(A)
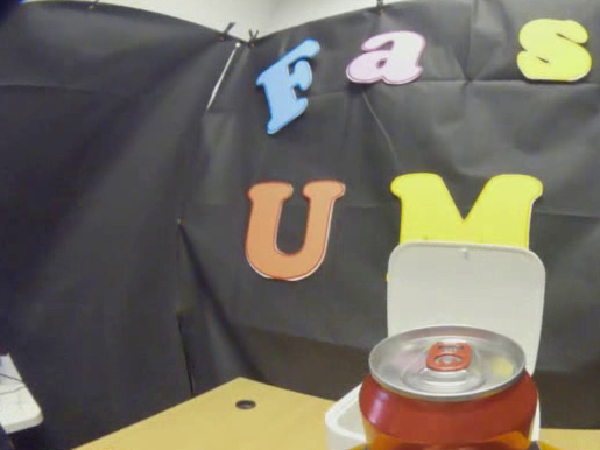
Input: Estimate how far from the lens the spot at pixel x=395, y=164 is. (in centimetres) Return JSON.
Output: {"value_cm": 88.5}
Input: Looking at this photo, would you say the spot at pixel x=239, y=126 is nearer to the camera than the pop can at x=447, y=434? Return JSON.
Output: {"value": false}
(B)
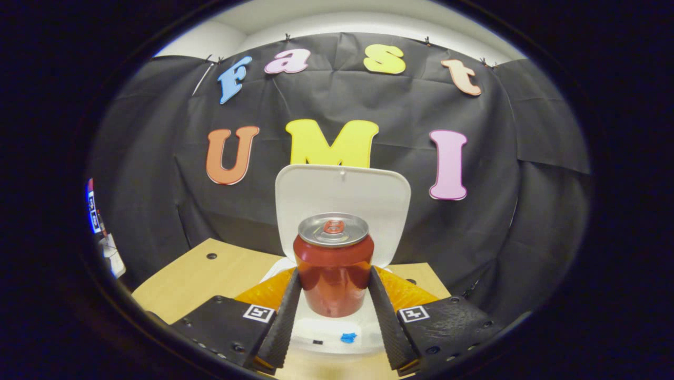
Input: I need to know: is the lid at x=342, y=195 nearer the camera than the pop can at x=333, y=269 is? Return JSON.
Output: {"value": false}
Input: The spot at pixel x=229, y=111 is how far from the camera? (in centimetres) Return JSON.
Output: {"value_cm": 59.5}
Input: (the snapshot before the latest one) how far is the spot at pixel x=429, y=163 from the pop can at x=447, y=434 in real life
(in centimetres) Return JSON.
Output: {"value_cm": 82.6}
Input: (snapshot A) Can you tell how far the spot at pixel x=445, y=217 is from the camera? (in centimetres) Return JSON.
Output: {"value_cm": 78.7}
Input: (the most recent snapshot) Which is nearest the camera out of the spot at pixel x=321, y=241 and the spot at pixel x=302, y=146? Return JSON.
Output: {"value": "spot at pixel x=321, y=241"}
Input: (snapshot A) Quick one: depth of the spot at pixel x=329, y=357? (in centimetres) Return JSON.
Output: {"value_cm": 90.5}
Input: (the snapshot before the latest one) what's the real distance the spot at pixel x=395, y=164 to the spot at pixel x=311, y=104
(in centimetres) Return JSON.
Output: {"value_cm": 38.0}
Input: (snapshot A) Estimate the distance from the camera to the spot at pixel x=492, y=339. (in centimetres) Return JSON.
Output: {"value_cm": 11.2}
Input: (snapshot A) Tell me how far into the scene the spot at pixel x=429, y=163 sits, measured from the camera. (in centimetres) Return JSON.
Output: {"value_cm": 83.1}
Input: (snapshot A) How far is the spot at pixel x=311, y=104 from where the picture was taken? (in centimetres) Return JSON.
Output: {"value_cm": 108.2}
